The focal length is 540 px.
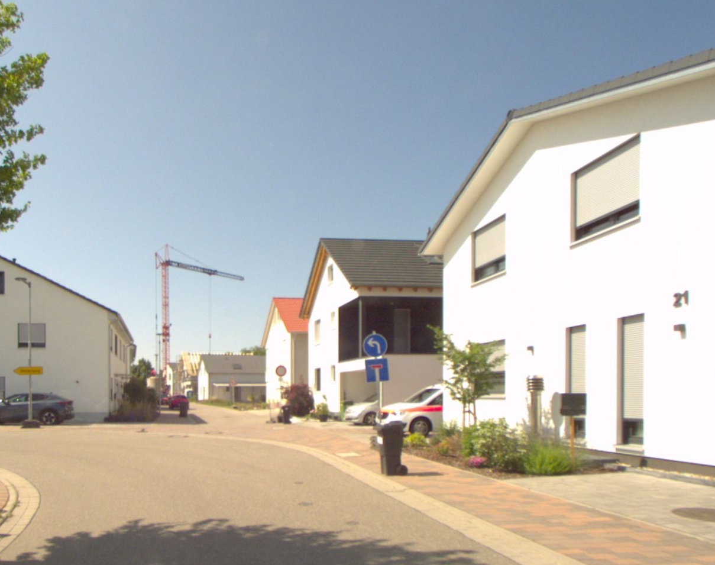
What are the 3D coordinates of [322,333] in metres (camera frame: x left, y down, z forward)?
(2.15, 2.84, 31.44)

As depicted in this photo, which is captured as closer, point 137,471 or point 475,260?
point 137,471

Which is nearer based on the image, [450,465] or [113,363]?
[450,465]

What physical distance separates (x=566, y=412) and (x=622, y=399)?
1.30 metres

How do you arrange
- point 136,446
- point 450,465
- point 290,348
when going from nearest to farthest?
point 450,465 → point 136,446 → point 290,348

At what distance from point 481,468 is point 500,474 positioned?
46 centimetres

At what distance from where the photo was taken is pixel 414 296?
88.0 ft

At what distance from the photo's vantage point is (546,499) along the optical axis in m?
8.19

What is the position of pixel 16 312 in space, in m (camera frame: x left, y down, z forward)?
(17.81, 1.12, 25.36)

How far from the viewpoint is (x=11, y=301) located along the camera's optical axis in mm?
25388

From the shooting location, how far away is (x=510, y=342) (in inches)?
555

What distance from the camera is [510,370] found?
1393 cm

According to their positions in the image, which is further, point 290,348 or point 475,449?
point 290,348

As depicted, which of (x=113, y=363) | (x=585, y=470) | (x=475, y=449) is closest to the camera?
(x=585, y=470)

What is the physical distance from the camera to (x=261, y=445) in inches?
629

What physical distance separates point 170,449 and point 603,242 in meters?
11.4

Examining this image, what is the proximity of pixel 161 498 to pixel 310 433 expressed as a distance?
12.5 metres

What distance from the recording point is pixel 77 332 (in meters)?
26.2

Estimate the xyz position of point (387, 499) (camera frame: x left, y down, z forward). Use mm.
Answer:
(-466, 3325, 8301)

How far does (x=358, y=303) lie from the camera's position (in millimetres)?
27590

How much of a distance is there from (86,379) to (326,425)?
13.0 metres

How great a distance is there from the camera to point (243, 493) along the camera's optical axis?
8502 mm

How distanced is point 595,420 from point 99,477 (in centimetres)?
967
